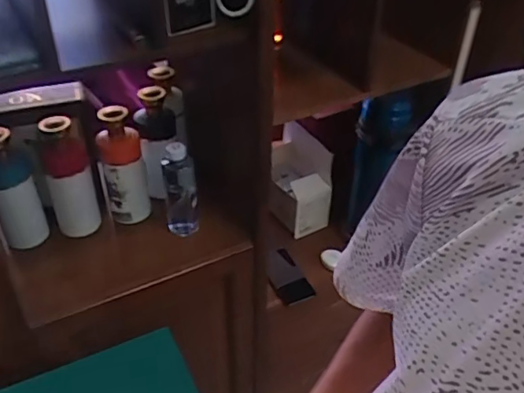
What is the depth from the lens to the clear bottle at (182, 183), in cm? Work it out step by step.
Edges: (174, 141), (185, 236)
True span across the view ≈ 17.6 cm
Span in the image = sqrt((185 - 174)^2 + (236 - 141)^2) = 96 px
Focal length ≈ 540 px
Distance = focal length * true span / span in the image = 540 * 17.6 / 96 = 99.0 cm
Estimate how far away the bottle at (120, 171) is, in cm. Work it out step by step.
Edges: (111, 105), (134, 223)
True span across the view ≈ 22.2 cm
Span in the image = sqrt((134 - 111)^2 + (223 - 105)^2) = 120 px
Distance = focal length * true span / span in the image = 540 * 22.2 / 120 = 99.9 cm
